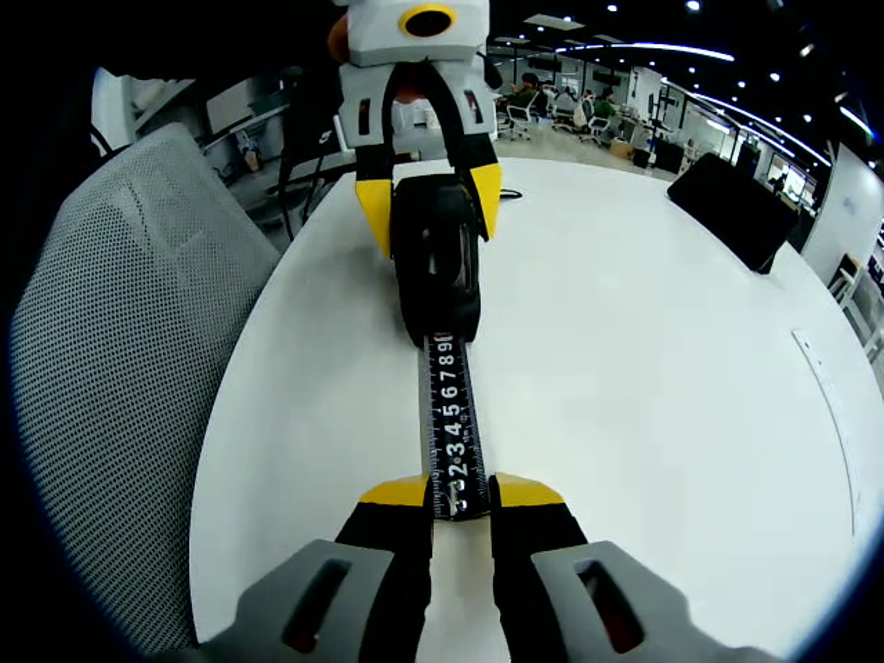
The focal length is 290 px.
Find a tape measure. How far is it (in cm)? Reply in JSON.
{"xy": [459, 477], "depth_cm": 11.6}
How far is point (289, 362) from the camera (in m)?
0.172
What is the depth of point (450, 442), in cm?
12.6
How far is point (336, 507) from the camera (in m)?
0.115
